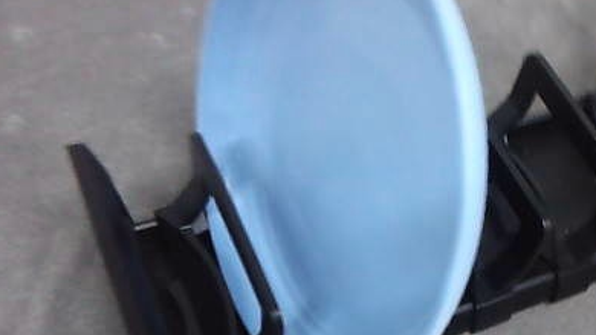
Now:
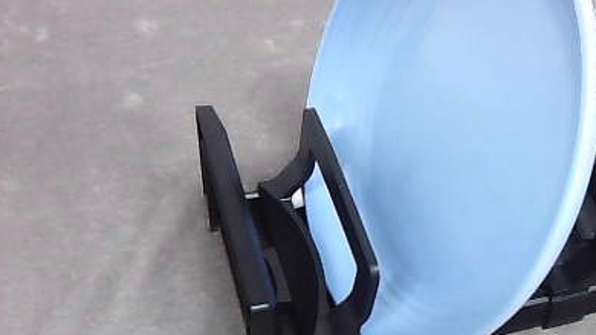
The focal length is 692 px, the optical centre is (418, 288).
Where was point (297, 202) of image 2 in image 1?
[198, 228]
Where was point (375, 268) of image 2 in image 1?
[276, 313]
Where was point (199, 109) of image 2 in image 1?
[72, 148]
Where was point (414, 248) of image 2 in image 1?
[325, 273]
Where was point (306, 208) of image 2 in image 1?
[210, 232]
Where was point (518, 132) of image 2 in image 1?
[412, 161]
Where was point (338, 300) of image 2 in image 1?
[252, 334]
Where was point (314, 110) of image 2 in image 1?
[199, 136]
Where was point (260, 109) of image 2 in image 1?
[155, 117]
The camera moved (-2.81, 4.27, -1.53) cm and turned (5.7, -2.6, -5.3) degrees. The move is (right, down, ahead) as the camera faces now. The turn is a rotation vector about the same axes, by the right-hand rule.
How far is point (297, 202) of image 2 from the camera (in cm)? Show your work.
Same point in image 1: (198, 228)
Lens distortion: small
Without the rotation = (198, 228) rotated by (-5.7, 2.6, 5.3) degrees = (236, 279)
Disparity in y = 279 - 202 = 77 px
Pixels from centre = 279 - 288 = -9 px
Depth = (focal length · move down - pixels from centre · move ahead) / disparity = (692 · 4.27 - (-9) · (-1.53)) / 77 = (2954.84 - 13.77) / 77 = 2941.07 / 77 = 38.2 cm
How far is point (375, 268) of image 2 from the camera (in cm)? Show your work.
Same point in image 1: (276, 313)
Lens distortion: small
Without the rotation = (276, 313) rotated by (-5.7, 2.6, 5.3) degrees = (303, 370)
Disparity in y = 370 - 268 = 102 px
Pixels from centre = 370 - 288 = 82 px
Depth = (focal length · move down - pixels from centre · move ahead) / disparity = (692 · 4.27 - 82 · (-1.53)) / 102 = (2954.84 - (-125.46)) / 102 = 3080.3 / 102 = 30.2 cm
